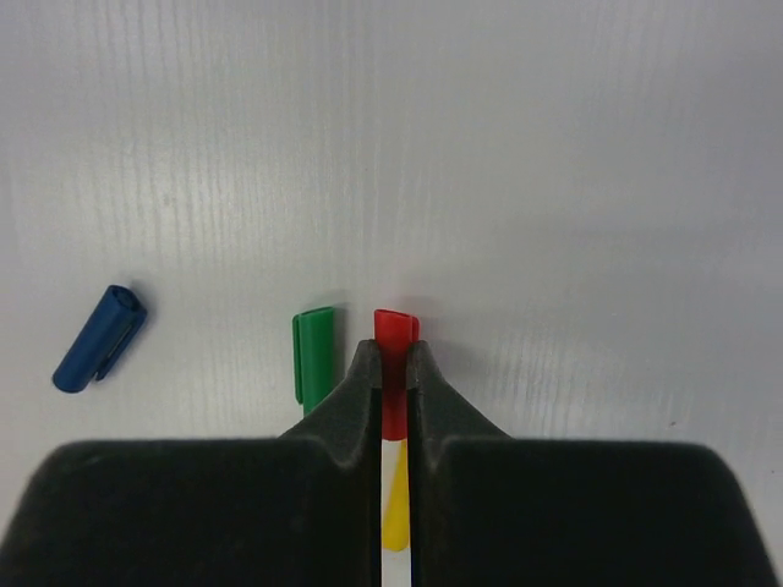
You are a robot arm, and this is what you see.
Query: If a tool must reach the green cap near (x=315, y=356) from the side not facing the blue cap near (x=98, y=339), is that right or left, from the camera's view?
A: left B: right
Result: B
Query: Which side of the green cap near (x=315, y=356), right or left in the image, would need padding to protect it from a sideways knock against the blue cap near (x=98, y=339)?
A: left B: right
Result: A
